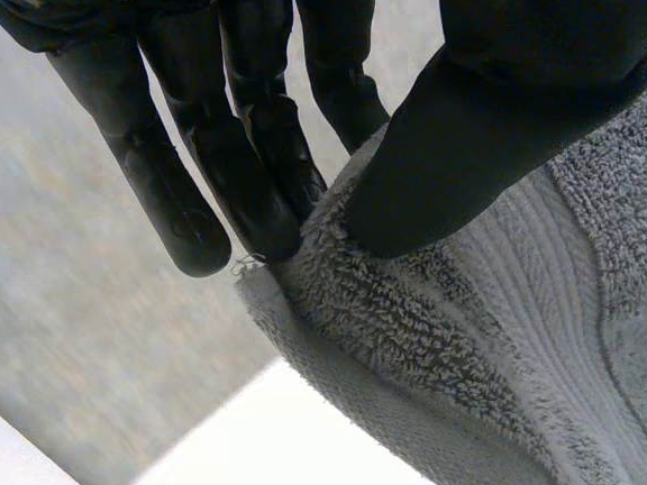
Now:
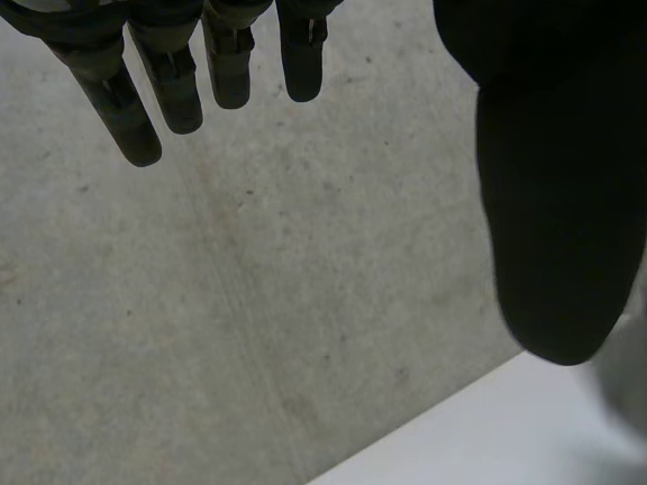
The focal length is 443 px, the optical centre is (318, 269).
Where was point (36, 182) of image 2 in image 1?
[114, 158]
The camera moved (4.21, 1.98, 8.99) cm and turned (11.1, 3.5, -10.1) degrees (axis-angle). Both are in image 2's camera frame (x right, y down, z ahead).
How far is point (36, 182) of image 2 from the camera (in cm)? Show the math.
In image 1: (114, 158)
Lens distortion: small
Without the rotation = (114, 158) rotated by (-11.1, -3.5, 10.1) degrees = (104, 208)
Shift in x = 104 − 36 = 68 px
Pixels from centre = 104 − 318 = -214 px
Depth = (focal length × move right − pixels from centre × move ahead) / shift = (443 × 4.21 − (-214) × 8.99) / 68 = (1865.03 − (-1923.86)) / 68 = 3788.89 / 68 = 55.7 cm
